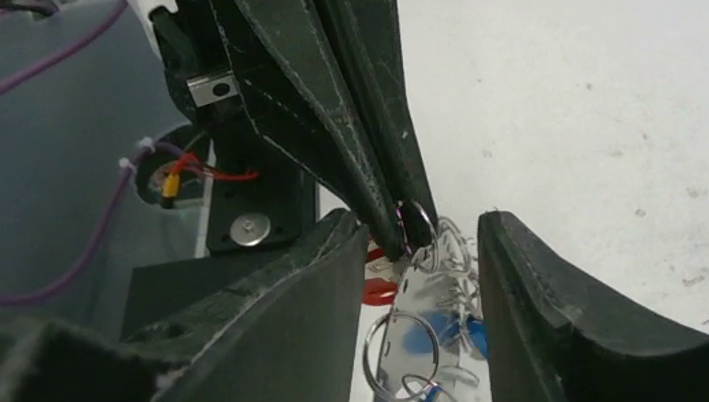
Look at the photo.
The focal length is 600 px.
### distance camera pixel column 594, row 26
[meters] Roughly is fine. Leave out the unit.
0.55

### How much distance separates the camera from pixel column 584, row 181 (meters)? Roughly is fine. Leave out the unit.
0.44

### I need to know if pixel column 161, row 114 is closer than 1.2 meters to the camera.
Yes

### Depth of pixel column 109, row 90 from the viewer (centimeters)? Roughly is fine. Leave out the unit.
59

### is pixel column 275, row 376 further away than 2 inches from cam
Yes

